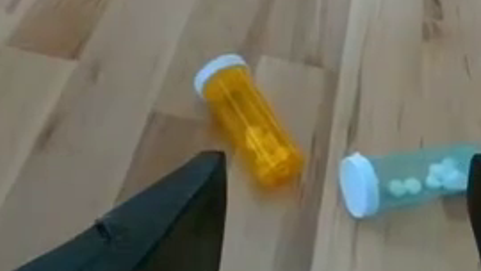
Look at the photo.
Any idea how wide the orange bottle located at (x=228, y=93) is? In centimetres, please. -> Approximately 2.5 cm.
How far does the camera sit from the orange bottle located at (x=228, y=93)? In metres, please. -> Roughly 0.272 m from the viewpoint.
